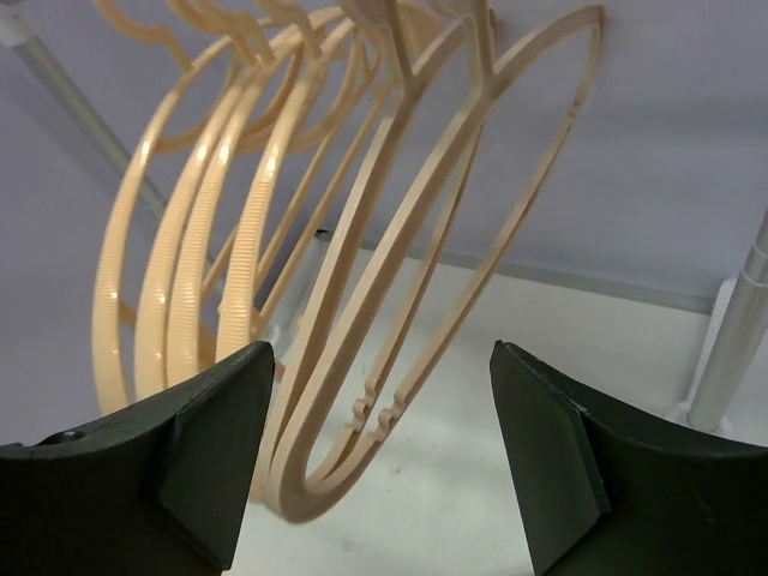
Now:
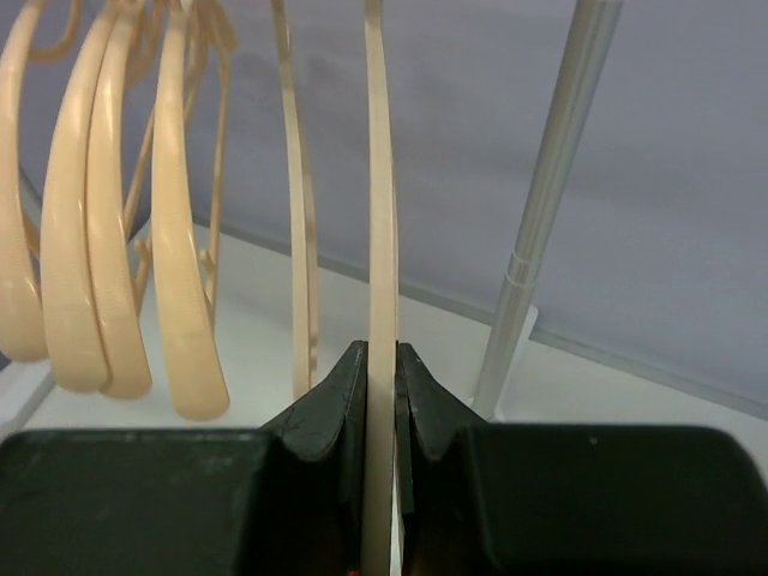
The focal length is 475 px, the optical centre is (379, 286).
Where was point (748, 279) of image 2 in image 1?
out of view
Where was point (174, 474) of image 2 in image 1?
on the gripper
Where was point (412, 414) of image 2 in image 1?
on the gripper
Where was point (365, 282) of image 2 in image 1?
[523, 280]
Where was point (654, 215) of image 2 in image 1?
out of view
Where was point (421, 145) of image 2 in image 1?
[575, 123]
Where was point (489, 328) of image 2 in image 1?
[682, 313]
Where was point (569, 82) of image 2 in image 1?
out of view
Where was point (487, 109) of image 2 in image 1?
[659, 63]
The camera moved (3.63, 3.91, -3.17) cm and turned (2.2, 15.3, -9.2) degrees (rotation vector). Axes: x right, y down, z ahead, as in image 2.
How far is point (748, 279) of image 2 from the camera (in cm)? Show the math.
Match in image 1: out of view, so can't triangulate
Depth ≈ 47.3 cm
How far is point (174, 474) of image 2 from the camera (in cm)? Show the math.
Match in image 1: it moves with the camera, so can't triangulate
Depth ≈ 3.1 cm
